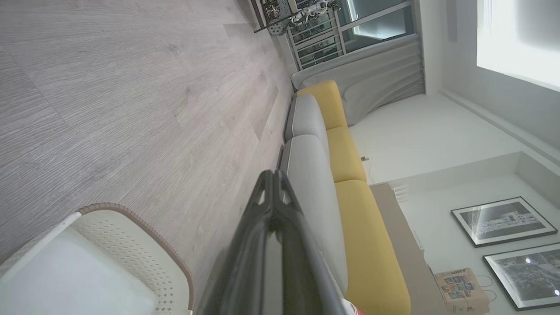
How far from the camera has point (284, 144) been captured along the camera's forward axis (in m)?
2.023

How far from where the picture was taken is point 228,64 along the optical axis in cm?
129.6

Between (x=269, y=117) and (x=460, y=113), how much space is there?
279.6cm

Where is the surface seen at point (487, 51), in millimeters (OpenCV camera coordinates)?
(2647, -1249, 2541)

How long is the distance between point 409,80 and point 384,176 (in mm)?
2099

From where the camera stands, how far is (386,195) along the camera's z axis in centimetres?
210.2

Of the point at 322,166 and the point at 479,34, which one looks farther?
the point at 479,34

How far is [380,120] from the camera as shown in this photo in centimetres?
339.2

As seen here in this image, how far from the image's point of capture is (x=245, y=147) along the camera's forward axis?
121.0 centimetres

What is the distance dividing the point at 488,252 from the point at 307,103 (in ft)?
7.021

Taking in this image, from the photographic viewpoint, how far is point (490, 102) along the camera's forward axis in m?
2.623

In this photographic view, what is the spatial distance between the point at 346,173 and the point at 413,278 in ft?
3.273

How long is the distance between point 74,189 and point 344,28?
13.366ft

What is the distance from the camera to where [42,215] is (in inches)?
13.88

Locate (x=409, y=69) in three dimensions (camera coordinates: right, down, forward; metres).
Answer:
(2.156, -1.321, 3.435)

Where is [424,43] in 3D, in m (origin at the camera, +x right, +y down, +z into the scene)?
(2.303, -1.679, 3.272)

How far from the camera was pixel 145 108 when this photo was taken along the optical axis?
24.87 inches

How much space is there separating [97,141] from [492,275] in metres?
2.480

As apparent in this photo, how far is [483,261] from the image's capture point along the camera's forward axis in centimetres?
159.6

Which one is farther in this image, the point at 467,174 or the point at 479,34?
the point at 479,34

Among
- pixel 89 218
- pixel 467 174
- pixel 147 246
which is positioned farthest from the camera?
pixel 467 174

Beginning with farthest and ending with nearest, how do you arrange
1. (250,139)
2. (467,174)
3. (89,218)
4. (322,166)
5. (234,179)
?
(467,174), (322,166), (250,139), (234,179), (89,218)

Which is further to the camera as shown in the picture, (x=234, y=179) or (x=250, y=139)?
(x=250, y=139)
